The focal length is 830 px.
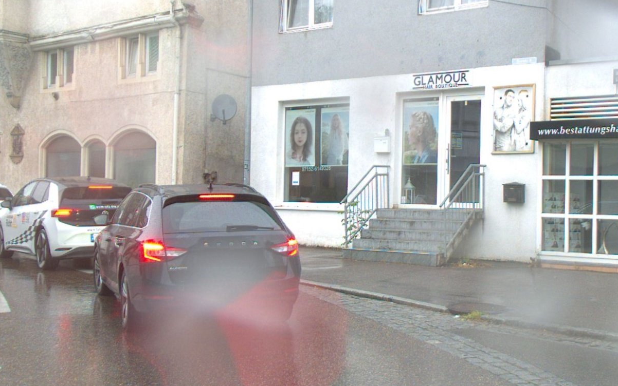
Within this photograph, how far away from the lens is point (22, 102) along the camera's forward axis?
90.5 feet

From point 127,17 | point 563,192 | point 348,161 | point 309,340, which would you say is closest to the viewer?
point 309,340

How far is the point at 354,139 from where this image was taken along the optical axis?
18.2m

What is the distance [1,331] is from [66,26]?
17883 millimetres

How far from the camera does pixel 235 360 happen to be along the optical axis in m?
7.67

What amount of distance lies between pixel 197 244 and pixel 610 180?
30.9 ft

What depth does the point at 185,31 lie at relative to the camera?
871 inches

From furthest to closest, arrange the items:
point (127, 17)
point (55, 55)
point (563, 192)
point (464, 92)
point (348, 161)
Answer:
point (55, 55) → point (127, 17) → point (348, 161) → point (464, 92) → point (563, 192)

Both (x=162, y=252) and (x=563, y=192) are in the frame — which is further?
(x=563, y=192)

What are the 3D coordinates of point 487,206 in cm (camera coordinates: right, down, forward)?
(350, 24, 1606)

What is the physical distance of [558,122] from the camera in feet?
50.3

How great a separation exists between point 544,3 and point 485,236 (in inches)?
175

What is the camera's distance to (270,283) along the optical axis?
8.39 m

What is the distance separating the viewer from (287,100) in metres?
19.6

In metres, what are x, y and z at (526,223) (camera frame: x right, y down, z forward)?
(4.17, 0.56, 15.62)

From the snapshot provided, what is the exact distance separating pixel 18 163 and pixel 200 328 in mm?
20935

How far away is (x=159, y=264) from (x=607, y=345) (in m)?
4.55

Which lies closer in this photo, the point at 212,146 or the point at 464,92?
the point at 464,92

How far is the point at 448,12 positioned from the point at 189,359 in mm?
11121

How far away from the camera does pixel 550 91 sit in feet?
50.6

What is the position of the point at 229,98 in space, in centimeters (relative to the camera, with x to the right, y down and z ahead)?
(-211, -243, 2257)

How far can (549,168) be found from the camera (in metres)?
15.4
